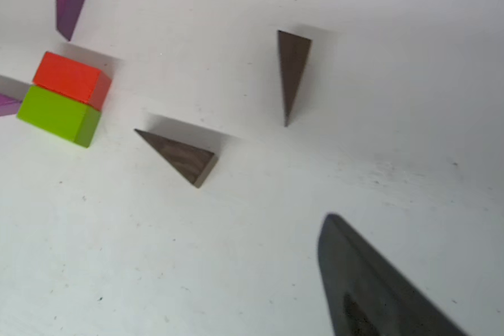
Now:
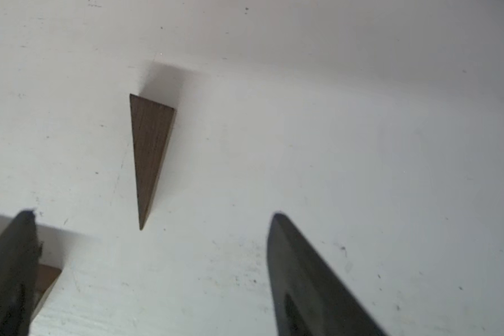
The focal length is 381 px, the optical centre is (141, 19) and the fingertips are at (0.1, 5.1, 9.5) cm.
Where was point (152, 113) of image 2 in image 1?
[294, 42]
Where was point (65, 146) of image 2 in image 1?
[221, 75]
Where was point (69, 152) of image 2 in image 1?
[224, 79]
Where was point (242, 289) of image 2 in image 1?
[366, 187]
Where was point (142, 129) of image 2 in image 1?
[287, 52]
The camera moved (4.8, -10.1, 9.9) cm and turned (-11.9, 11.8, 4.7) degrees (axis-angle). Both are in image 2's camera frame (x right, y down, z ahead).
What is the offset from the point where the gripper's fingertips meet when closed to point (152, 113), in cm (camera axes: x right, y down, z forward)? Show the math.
In image 1: (294, 42)
Lens distortion: small
Without the rotation = (294, 42) rotated by (11.9, -11.8, -4.7) degrees = (208, -46)
Parallax in y = -46 − 113 = -159 px
Pixels from centre = -46 − 19 = -65 px
Depth = (focal length × move down − pixels from centre × move ahead) ÷ parallax = (381 × (-10.1) − (-65) × 9.9) ÷ (-159) = (-3848.1 − (-643.5)) ÷ (-159) = -3204.6 ÷ (-159) = 20.2 cm
Right of the camera ≈ 0.6 cm
Down from the camera ≈ 4.6 cm
From the fingertips = (right, down, depth) − fingertips = (0.6, 4.6, 20.2) − (0.1, 5.1, 9.5) = (0.5, -0.5, 10.7) cm
Between the fingers? no
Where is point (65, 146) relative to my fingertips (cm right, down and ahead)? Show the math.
In image 1: (221, 75)
Lens distortion: small
Without the rotation = (221, 75) rotated by (11.9, -11.8, -4.7) degrees = (142, -8)
Parallax in y = -8 − 146 = -154 px
Pixels from centre = -8 − 19 = -27 px
Depth = (focal length × move down − pixels from centre × move ahead) ÷ parallax = (381 × (-10.1) − (-27) × 9.9) ÷ (-154) = (-3848.1 − (-267.3)) ÷ (-154) = -3580.8 ÷ (-154) = 23.3 cm
Right of the camera ≈ -4.7 cm
Down from the camera ≈ 7.2 cm
From the fingertips = (right, down, depth) − fingertips = (-4.7, 7.2, 23.3) − (0.1, 5.1, 9.5) = (-4.8, 2.1, 13.8) cm
Between the fingers? no
